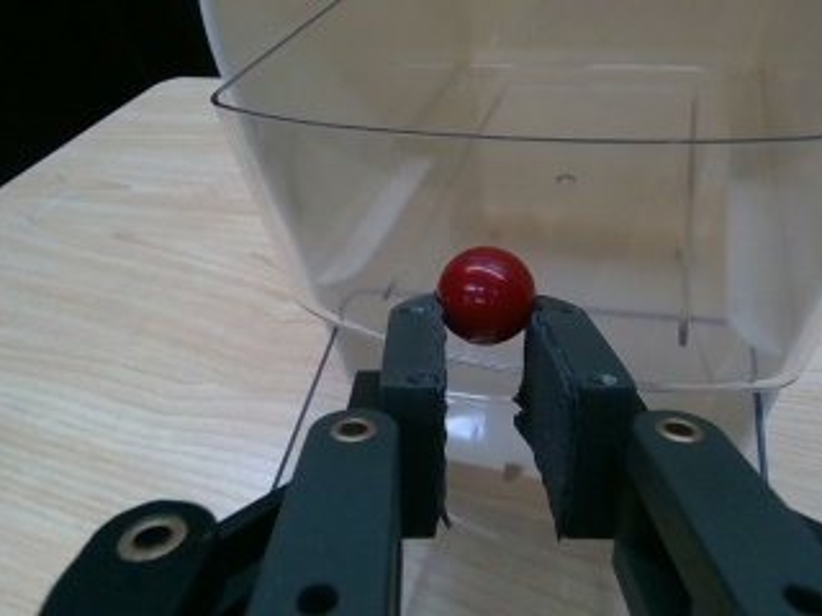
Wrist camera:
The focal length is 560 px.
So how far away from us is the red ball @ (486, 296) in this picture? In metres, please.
around 0.103 m
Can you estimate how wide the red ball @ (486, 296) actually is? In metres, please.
around 0.019 m
